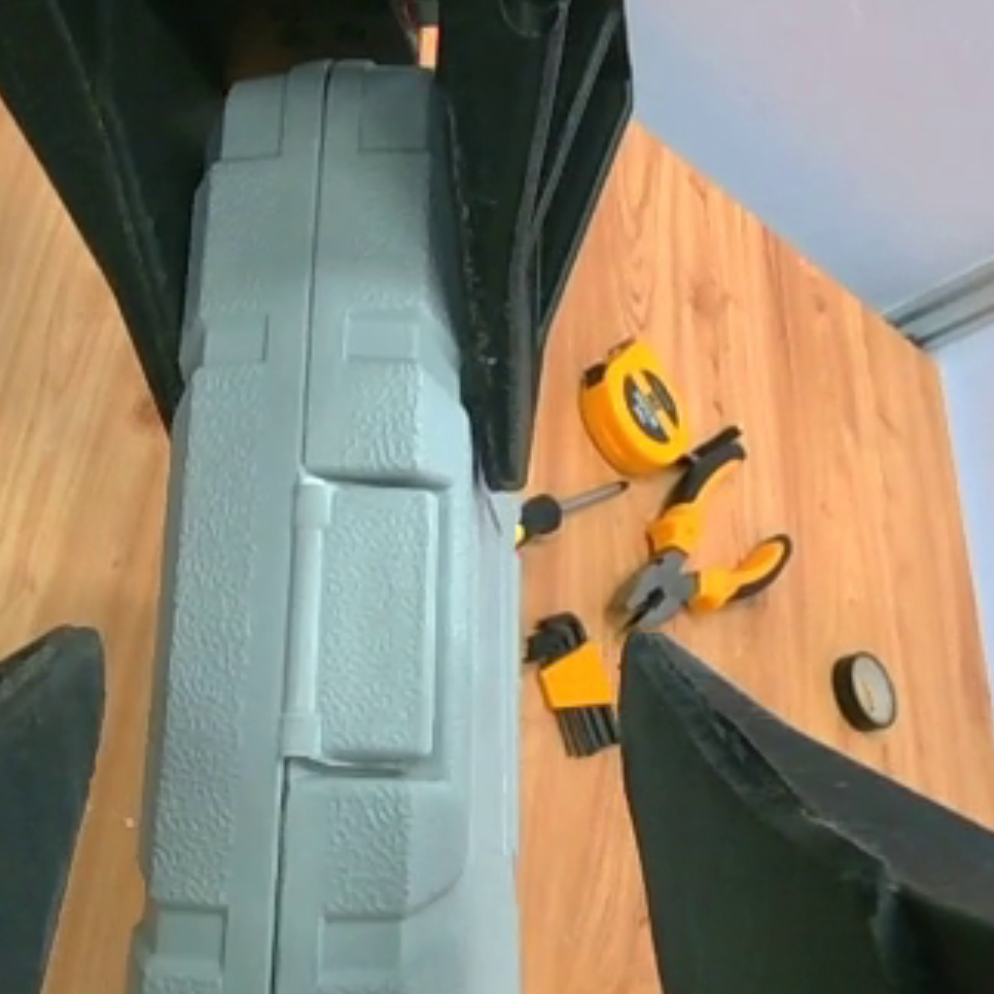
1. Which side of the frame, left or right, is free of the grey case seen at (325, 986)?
right
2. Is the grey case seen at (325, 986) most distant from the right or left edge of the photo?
right
